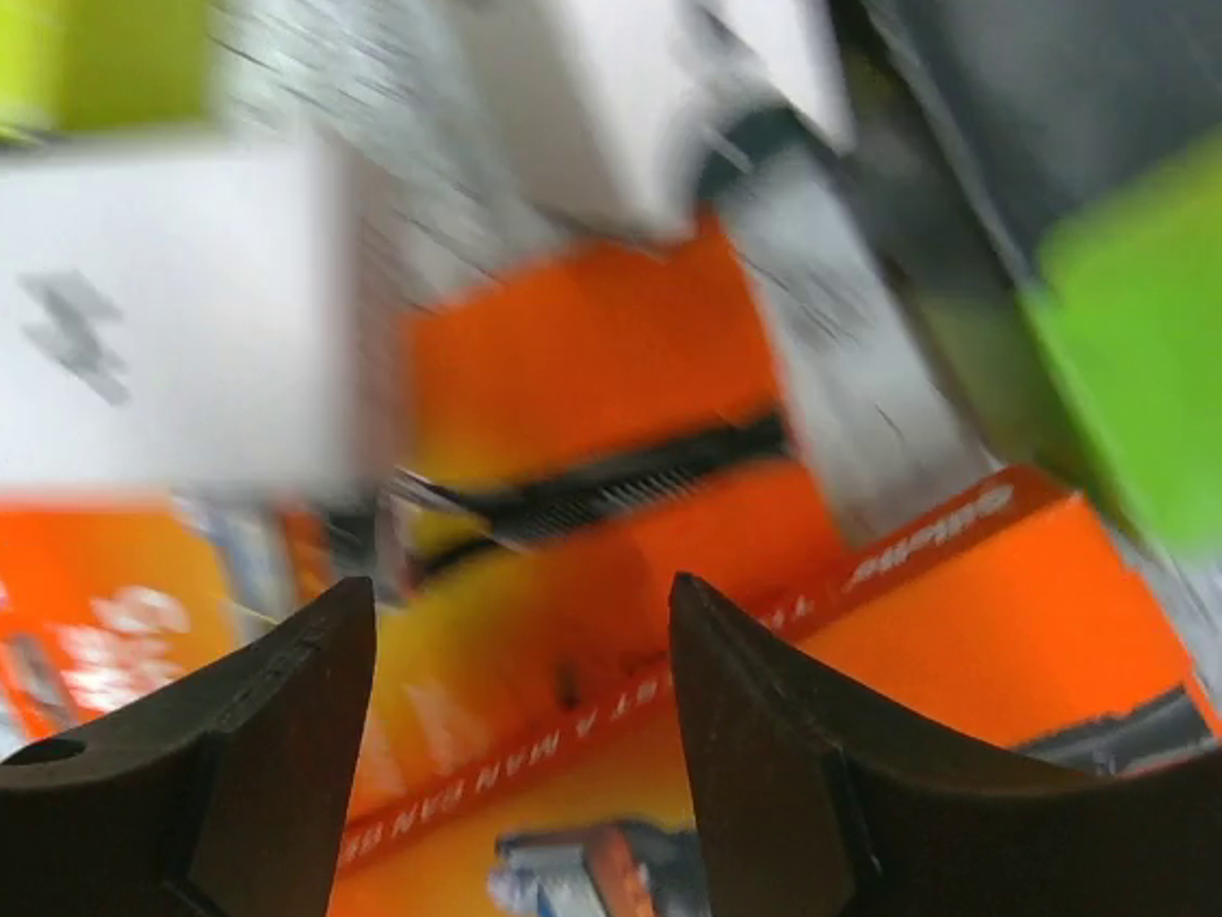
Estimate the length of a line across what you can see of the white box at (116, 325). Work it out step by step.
Real size: about 5.7 cm
Edges: (116, 141), (116, 493)
Size in pixels = 493 - 141 = 352 px
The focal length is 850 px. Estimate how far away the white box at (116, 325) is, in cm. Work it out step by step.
Distance = focal length * real size / size in pixels = 850 * 5.7 / 352 = 13.8 cm
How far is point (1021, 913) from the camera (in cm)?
4.9
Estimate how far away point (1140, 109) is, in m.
0.108
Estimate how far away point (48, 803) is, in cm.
5.0
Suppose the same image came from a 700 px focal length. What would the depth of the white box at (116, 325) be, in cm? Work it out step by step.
Distance = focal length * real size / size in pixels = 700 * 5.7 / 352 = 11.3 cm
